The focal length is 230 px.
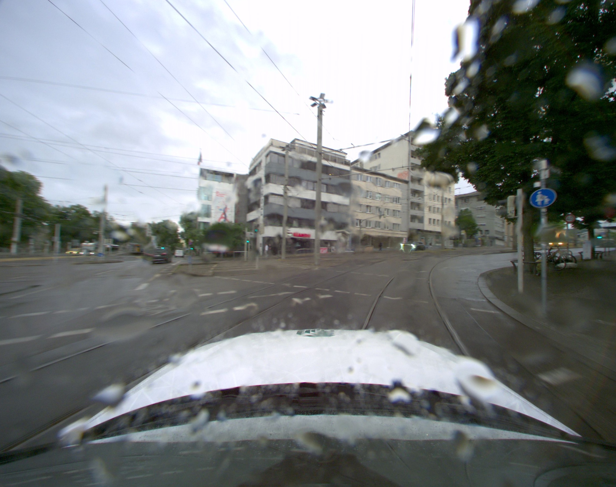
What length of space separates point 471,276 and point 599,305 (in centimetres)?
480

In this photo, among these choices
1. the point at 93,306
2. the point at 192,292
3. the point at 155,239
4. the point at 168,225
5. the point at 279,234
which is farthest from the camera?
the point at 168,225

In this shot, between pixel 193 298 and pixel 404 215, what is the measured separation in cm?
4815

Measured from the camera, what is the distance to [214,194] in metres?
41.9

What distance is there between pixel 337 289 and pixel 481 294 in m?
4.28

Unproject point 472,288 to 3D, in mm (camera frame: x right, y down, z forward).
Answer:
(5382, 1546, 7737)

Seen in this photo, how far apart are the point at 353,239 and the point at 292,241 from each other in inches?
555

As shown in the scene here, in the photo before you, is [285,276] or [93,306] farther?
[285,276]

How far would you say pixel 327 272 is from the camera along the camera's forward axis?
38.7 ft

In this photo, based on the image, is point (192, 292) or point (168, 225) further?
point (168, 225)

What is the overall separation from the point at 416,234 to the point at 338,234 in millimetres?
22445

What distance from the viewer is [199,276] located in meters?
11.0

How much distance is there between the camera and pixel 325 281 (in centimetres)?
911

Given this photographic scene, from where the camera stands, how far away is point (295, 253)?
37037mm

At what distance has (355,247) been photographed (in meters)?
37.8

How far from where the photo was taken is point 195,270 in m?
13.7

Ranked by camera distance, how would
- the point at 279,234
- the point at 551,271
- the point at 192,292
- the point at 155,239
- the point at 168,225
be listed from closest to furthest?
the point at 192,292 → the point at 551,271 → the point at 279,234 → the point at 155,239 → the point at 168,225

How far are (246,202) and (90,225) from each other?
62085mm

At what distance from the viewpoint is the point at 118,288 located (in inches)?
341

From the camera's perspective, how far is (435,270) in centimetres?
1223

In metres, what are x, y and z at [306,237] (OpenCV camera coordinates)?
(-0.90, -0.65, 36.52)

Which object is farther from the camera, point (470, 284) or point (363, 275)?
point (363, 275)

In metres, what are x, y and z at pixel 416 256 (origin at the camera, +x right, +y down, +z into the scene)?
(9.60, 1.35, 21.29)
